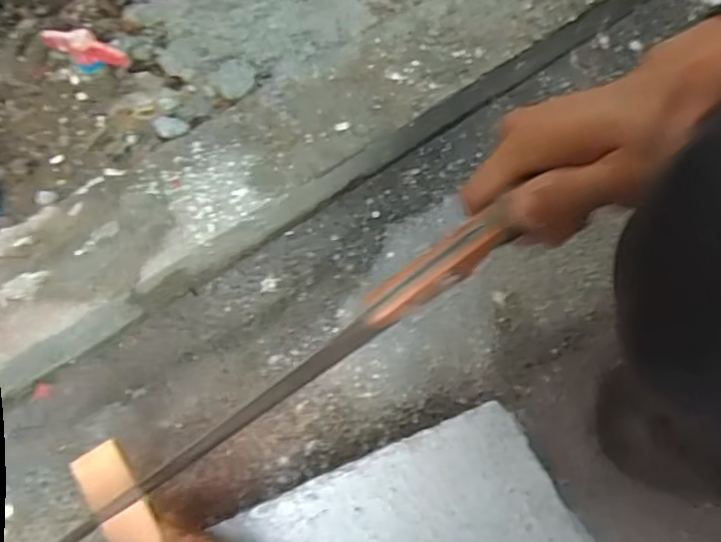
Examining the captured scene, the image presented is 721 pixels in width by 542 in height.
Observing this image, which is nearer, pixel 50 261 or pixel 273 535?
pixel 273 535

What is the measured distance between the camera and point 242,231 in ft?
1.590

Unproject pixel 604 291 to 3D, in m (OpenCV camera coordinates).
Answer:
(0.205, 0.017, 0.532)

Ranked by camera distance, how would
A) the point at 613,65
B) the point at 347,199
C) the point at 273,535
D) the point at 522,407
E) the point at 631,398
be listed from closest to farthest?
the point at 273,535 → the point at 631,398 → the point at 522,407 → the point at 347,199 → the point at 613,65

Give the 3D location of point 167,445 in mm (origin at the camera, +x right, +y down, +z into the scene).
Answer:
(-142, 128, 465)

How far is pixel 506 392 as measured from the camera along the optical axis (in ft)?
1.623

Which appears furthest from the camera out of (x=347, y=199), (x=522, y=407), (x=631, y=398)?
(x=347, y=199)

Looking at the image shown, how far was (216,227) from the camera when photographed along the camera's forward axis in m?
0.467

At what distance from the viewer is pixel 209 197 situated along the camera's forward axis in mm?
478

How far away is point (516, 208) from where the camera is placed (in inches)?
12.06

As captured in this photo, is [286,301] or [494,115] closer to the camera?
[286,301]

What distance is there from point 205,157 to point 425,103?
18.4 cm

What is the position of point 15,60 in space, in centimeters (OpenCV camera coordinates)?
(-28.1, -17.2, 51.6)

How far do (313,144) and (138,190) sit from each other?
0.137 metres

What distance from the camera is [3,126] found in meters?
0.498

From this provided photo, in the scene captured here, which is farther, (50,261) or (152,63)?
(152,63)

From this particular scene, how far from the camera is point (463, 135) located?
1.891ft

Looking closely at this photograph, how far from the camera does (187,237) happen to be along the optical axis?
46.4 cm

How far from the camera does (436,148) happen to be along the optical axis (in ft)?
1.865

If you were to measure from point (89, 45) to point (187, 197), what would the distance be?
15.1 centimetres

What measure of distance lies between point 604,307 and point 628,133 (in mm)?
241

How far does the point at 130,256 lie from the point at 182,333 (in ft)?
0.257

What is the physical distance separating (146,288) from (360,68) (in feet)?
0.824
